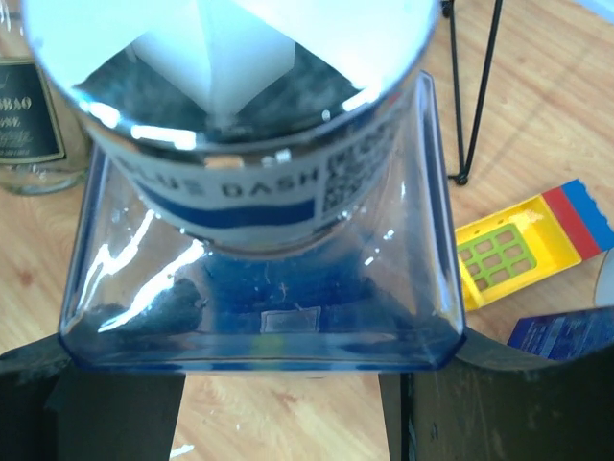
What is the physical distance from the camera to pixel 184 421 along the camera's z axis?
339 mm

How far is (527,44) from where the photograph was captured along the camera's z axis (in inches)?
16.84

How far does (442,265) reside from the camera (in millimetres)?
79

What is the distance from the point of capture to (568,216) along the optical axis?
0.345m

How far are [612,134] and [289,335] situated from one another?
0.456m

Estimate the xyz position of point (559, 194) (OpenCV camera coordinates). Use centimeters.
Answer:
(21.5, -3.1, 35.0)

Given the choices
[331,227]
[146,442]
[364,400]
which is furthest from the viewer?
[364,400]

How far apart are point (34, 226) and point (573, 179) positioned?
0.515m

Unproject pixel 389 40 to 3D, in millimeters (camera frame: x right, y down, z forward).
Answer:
(11, -24, 53)

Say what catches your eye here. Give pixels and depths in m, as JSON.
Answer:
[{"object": "yellow block", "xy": [521, 251], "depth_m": 0.367}, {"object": "blue bottle", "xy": [263, 288], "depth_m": 0.074}]

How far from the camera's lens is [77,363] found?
0.225 ft

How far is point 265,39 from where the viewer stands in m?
0.051

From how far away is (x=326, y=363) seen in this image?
0.236ft

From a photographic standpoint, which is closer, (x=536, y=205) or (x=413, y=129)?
(x=413, y=129)

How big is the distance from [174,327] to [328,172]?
4.0cm

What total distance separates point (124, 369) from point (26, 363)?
0.64 inches

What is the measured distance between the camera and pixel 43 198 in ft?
1.301

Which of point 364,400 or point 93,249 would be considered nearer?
point 93,249
